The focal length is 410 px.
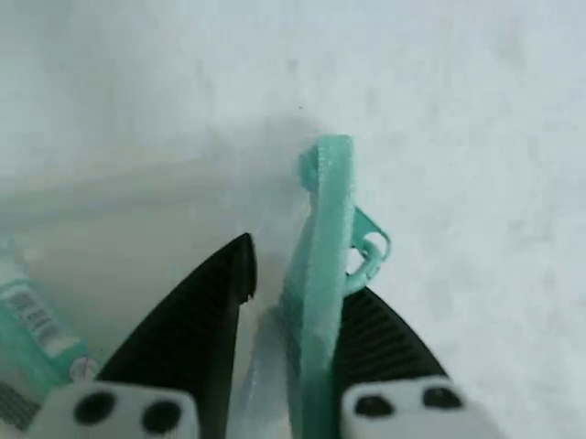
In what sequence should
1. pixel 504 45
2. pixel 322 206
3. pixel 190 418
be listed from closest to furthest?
pixel 190 418, pixel 322 206, pixel 504 45

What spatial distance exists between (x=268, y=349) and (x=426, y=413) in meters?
0.08

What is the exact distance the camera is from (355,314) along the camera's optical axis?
0.350 feet

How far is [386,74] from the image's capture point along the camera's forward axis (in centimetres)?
14.5

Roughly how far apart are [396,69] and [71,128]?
119mm

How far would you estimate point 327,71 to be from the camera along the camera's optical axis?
146 mm

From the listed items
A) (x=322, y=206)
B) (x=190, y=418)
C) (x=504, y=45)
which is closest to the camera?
(x=190, y=418)

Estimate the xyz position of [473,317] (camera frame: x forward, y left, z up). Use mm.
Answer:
(148, -62, -35)

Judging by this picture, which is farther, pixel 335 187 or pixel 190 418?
pixel 335 187

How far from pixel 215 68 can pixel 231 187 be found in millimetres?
43

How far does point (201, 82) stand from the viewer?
0.487ft

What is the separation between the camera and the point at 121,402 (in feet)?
0.25

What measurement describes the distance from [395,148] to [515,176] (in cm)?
4.2

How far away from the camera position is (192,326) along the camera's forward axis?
0.328 feet

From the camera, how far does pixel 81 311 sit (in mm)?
156

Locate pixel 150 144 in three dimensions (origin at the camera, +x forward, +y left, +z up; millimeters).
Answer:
(150, 55, 27)

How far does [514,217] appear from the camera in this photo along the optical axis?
14.5 cm

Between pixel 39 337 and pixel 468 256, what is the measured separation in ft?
0.51

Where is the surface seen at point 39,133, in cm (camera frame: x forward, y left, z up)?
(15.2, 9.6, 3.2)

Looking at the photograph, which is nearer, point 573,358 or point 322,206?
point 322,206

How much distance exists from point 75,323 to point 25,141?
0.230 feet

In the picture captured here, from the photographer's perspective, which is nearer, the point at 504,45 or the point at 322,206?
the point at 322,206

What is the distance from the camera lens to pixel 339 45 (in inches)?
5.72
